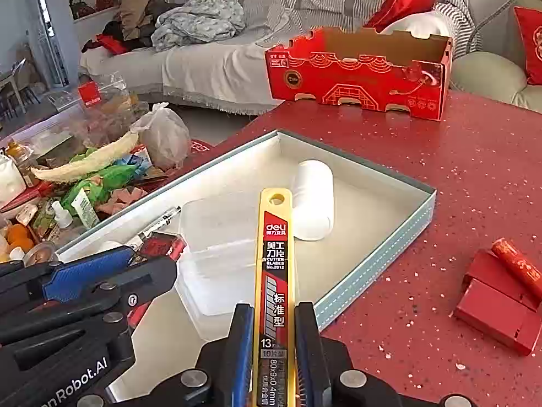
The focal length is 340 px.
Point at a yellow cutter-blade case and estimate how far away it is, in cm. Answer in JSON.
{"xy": [273, 290], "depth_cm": 12.4}
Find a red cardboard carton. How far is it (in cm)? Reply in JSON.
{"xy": [360, 75], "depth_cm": 46.3}
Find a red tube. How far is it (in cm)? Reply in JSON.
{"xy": [526, 272], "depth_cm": 20.6}
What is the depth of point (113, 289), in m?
0.119
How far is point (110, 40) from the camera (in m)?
2.166
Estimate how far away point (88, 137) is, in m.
0.748
